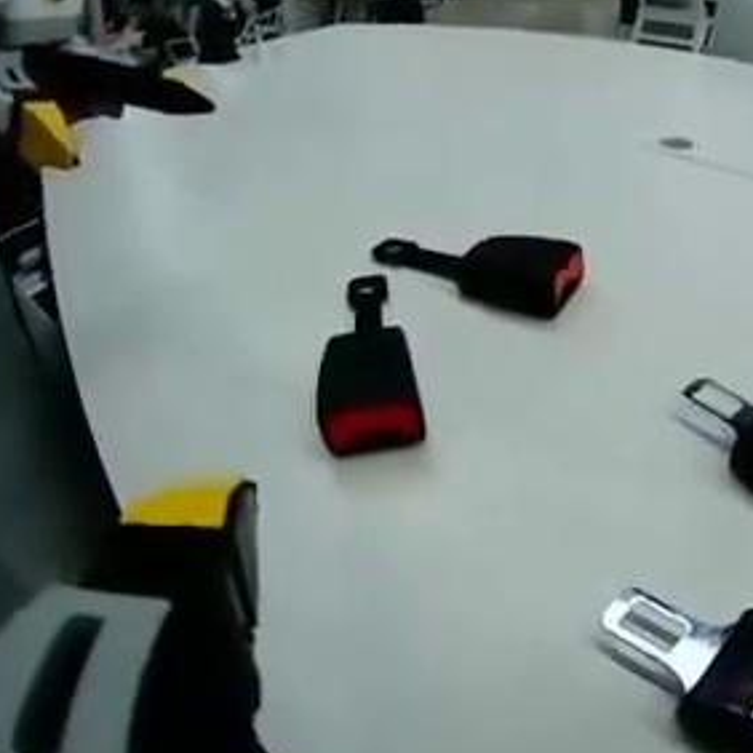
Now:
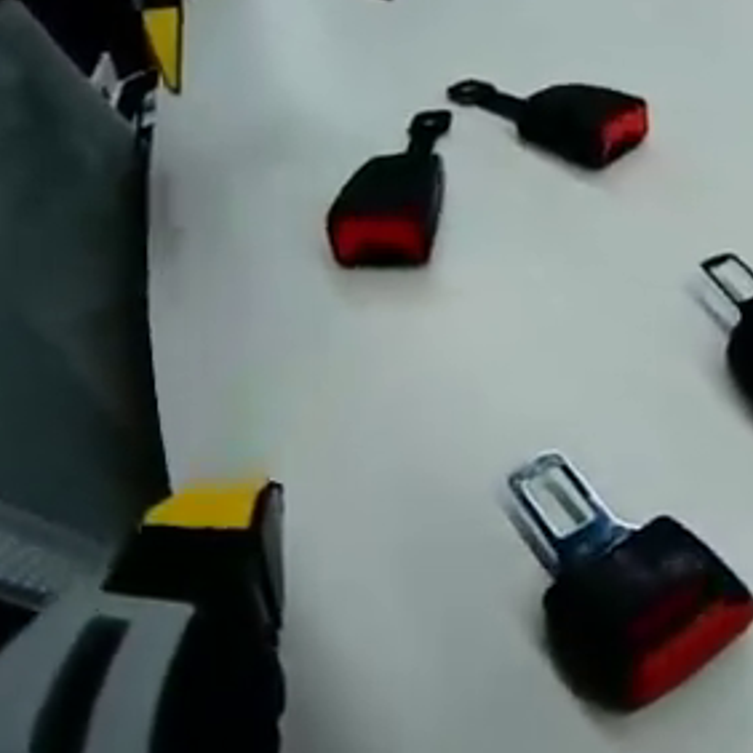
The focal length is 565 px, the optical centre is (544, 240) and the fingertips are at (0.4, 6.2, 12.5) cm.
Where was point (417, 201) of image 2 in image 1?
[405, 382]
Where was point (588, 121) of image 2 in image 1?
[541, 278]
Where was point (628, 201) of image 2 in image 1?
[585, 342]
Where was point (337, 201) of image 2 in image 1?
[320, 396]
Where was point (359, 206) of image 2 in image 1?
[347, 399]
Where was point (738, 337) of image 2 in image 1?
[737, 450]
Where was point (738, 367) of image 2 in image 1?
[742, 473]
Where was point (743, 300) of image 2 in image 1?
[730, 416]
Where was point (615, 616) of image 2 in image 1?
[743, 698]
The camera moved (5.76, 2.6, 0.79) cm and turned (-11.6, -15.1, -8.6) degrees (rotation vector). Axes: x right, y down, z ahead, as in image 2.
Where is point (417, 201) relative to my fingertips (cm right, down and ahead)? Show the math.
In image 1: (405, 382)
Lens distortion: small
With the camera's turn undone = (405, 382) rotated by (11.6, 15.1, 8.6) degrees = (548, 252)
Shift in x = 548 − 417 = 131 px
Pixels from centre = 548 − 544 = 4 px
Depth = (focal length × move right − pixels from centre × move ahead) / shift = (565 × 5.76 − 4 × 0.79) / 131 = (3254.4 − 3.16) / 131 = 3251.24 / 131 = 24.8 cm
Right of the camera ≈ -5.7 cm
Down from the camera ≈ -1.8 cm
From the fingertips = (right, down, depth) − fingertips = (-5.7, -1.8, 24.8) − (0.4, 6.2, 12.5) = (-6.1, -8.0, 12.3) cm
Would closing now pinch that exact spot? no
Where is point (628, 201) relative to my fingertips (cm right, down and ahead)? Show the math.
In image 1: (585, 342)
Lens distortion: small
With the camera's turn undone = (585, 342) rotated by (11.6, 15.1, 8.6) degrees = (731, 245)
Shift in x = 731 − 628 = 103 px
Pixels from centre = 731 − 544 = 187 px
Depth = (focal length × move right − pixels from centre × move ahead) / shift = (565 × 5.76 − 187 × 0.79) / 103 = (3254.4 − 147.73) / 103 = 3106.67 / 103 = 30.2 cm
Right of the camera = (x − centre x) × depth / focal length = (628 − 544) × 30.2 / 565 = 4.5 cm
Down from the camera = (y − centre y) × depth / focal length = (201 − 240) × 30.2 / 565 = -2.1 cm
From the fingertips = (right, down, depth) − fingertips = (4.5, -2.1, 30.2) − (0.4, 6.2, 12.5) = (4.1, -8.3, 17.7) cm
Would closing now pinch that exact spot? no
